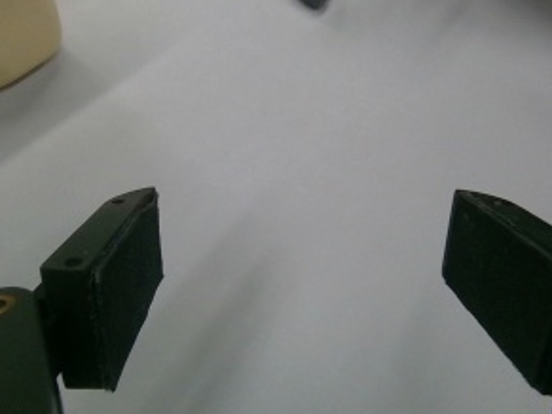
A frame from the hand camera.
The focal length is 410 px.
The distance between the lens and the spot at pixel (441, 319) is 18.1 centimetres.
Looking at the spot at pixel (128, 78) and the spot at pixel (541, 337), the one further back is the spot at pixel (128, 78).
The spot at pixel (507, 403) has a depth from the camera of 16.9 centimetres.
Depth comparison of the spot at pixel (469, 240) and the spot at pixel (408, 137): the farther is the spot at pixel (408, 137).
